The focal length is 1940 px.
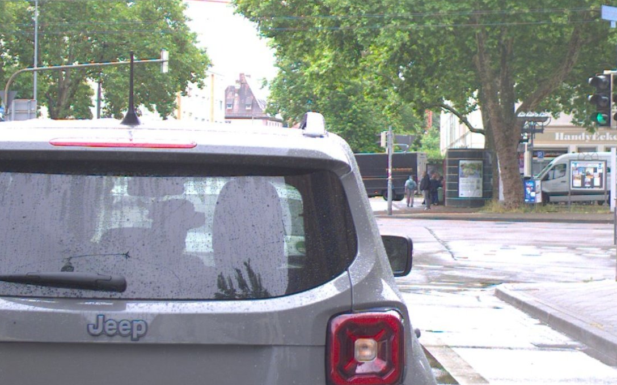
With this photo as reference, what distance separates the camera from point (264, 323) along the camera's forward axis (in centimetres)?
495

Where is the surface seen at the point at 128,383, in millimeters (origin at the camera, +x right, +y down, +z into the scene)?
(-461, 485, 4981)

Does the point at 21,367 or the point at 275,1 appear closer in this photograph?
the point at 21,367

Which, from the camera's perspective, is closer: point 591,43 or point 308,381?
point 308,381

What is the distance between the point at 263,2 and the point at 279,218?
70832mm

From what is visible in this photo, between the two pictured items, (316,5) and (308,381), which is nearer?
(308,381)

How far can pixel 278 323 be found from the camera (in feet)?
16.3

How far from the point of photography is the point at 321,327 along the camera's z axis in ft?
16.6

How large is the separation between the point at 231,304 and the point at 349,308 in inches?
12.4

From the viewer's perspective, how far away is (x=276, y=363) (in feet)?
16.4

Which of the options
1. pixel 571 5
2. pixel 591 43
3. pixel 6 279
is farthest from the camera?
pixel 591 43

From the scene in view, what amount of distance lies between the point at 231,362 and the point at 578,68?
7246 centimetres

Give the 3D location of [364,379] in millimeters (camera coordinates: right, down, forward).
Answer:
(146, 483, 5056)

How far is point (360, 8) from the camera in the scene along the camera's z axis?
71.2 m

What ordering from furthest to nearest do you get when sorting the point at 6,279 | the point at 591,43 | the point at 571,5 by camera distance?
the point at 591,43
the point at 571,5
the point at 6,279

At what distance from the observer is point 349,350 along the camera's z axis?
5043mm

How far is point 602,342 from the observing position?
18.4m

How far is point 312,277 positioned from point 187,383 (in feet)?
1.45

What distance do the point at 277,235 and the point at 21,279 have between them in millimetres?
666

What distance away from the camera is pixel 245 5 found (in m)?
77.7

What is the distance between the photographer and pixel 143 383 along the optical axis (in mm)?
4980

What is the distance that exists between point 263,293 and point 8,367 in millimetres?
676

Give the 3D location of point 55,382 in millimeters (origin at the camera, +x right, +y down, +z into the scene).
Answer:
(-648, 484, 4989)
